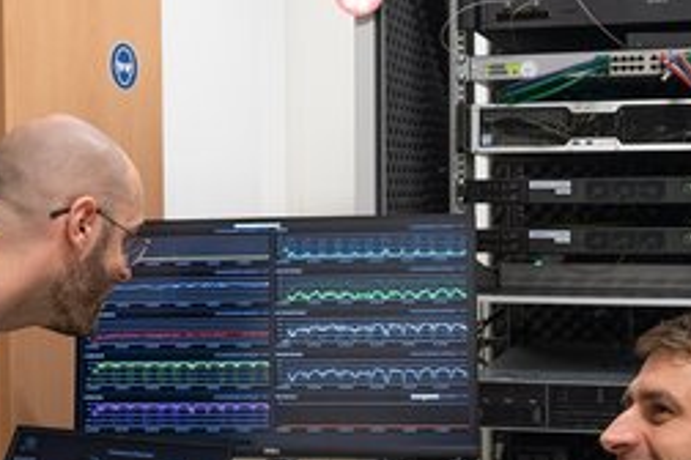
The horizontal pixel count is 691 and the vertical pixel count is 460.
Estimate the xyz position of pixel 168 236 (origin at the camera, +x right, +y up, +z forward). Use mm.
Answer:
(-283, -11, 2415)

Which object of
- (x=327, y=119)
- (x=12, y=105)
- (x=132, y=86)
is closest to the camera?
(x=12, y=105)

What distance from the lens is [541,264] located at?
2725 mm

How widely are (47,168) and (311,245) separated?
0.66 meters

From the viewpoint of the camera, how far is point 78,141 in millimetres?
1847

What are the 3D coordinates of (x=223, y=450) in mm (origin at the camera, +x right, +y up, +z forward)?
(-170, -308, 2096)

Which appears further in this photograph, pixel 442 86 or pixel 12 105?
pixel 442 86

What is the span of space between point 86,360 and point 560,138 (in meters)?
0.89

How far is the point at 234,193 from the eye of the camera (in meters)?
3.81

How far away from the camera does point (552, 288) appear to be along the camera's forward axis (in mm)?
2644

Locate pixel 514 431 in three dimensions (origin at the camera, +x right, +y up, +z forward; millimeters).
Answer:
(294, -354, 2673)

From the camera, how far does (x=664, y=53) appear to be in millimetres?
2594

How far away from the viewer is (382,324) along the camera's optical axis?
2350mm

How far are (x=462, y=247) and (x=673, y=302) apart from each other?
1.39 feet

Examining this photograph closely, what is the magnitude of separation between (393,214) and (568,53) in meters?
0.51

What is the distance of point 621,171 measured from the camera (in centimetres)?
294

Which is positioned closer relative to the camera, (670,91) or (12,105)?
(12,105)

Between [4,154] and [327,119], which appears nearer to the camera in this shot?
[4,154]

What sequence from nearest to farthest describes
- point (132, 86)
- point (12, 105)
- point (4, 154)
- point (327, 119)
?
point (4, 154), point (12, 105), point (132, 86), point (327, 119)

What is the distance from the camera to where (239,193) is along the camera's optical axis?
12.6ft

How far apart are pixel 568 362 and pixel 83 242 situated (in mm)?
1168

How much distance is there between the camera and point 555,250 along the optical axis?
8.79 feet

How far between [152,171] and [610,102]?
81 centimetres
